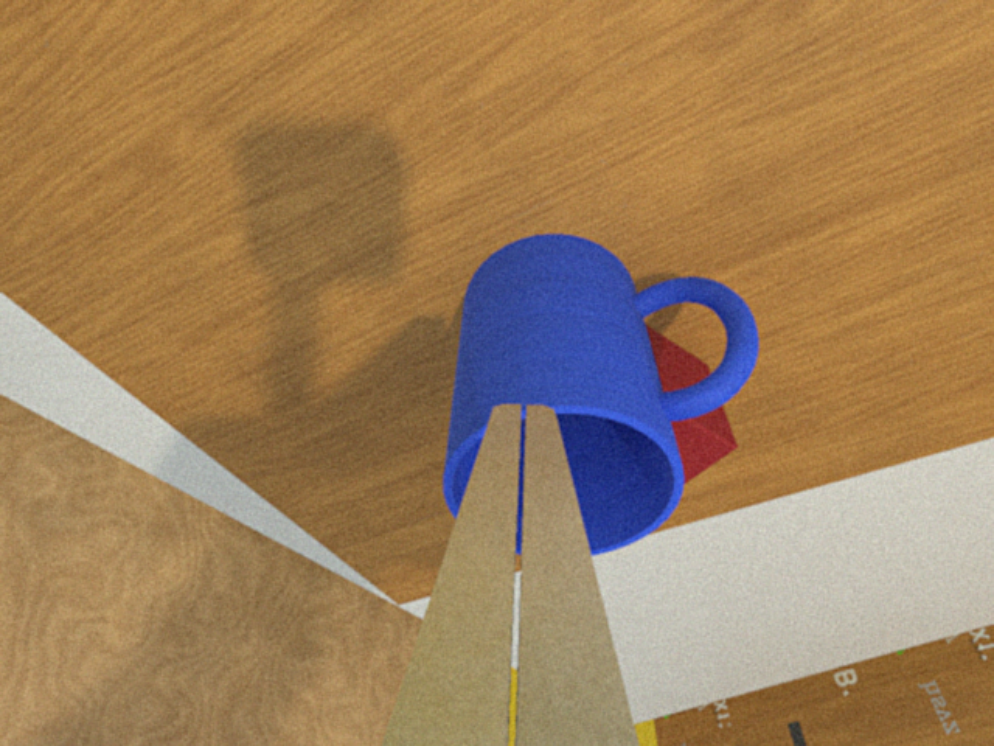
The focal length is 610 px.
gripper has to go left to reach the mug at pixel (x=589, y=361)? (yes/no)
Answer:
No
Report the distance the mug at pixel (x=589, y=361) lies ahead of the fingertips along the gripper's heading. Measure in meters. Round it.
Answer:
0.07
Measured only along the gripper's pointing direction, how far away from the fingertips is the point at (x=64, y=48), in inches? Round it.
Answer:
6
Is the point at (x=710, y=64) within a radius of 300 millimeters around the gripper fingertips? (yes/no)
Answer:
Yes
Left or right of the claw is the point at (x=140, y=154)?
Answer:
left
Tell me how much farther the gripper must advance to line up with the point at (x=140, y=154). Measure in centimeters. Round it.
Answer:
14
